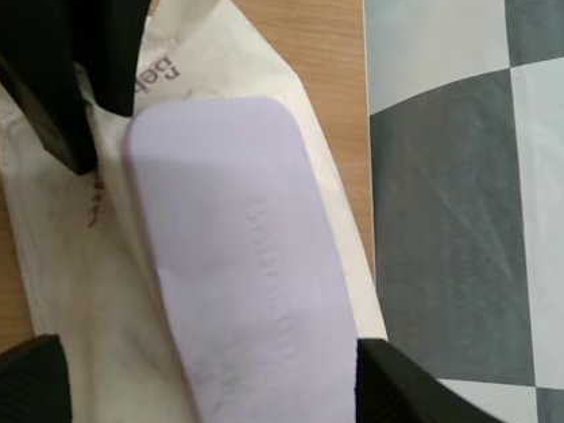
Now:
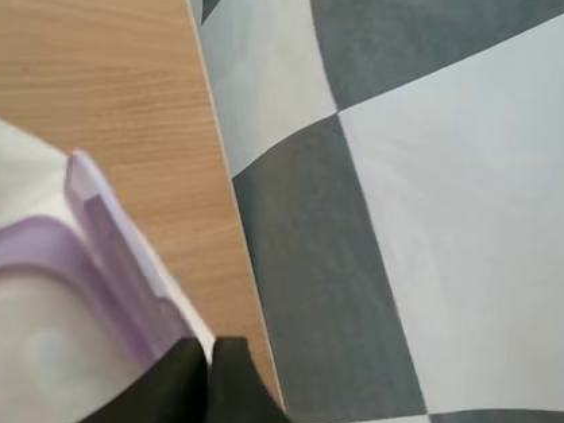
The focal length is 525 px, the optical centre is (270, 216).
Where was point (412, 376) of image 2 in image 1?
[527, 346]
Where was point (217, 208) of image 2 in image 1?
[353, 142]
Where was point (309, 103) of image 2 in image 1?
[481, 52]
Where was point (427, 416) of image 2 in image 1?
[533, 389]
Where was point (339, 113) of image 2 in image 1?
[511, 69]
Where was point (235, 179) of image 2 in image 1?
[372, 118]
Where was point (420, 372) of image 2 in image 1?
[537, 343]
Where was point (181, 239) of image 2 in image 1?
hidden
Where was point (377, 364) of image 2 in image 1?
[490, 327]
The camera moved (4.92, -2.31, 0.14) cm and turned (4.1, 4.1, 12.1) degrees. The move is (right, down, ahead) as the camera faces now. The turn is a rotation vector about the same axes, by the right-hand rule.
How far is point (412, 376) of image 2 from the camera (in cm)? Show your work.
Same point in image 1: (527, 346)
Lens distortion: small
Corrected for the turn = (527, 346) rotated by (-4.1, -4.1, -12.1) degrees = (511, 329)
Disparity in x = 511 - 412 = 99 px
Pixels from centre = 511 - 270 = 241 px
Depth = (focal length * move right - pixels from centre * move ahead) / disparity = (525 * 4.92 - 241 * 0.14) / 99 = (2583 - 33.74) / 99 = 2549.26 / 99 = 25.8 cm
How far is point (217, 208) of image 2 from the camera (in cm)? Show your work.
Same point in image 1: (353, 142)
Lens distortion: small
Corrected for the turn = (353, 142) rotated by (-4.1, -4.1, -12.1) degrees = (301, 169)
Disparity in x = 301 - 217 = 84 px
Pixels from centre = 301 - 270 = 31 px
Depth = (focal length * move right - pixels from centre * move ahead) / disparity = (525 * 4.92 - 31 * 0.14) / 84 = (2583 - 4.34) / 84 = 2578.66 / 84 = 30.7 cm
